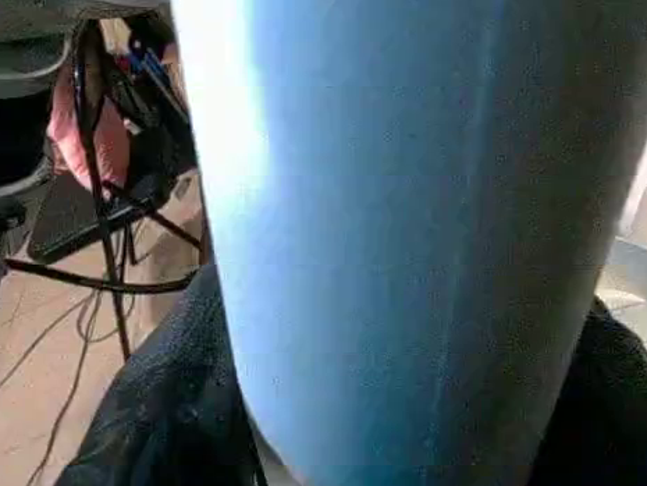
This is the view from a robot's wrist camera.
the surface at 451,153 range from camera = 4.3 cm
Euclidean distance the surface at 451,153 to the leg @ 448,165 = 0.1 cm
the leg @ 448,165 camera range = 4.3 cm
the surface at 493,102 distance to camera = 4.0 cm
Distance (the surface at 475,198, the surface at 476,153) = 0.4 cm
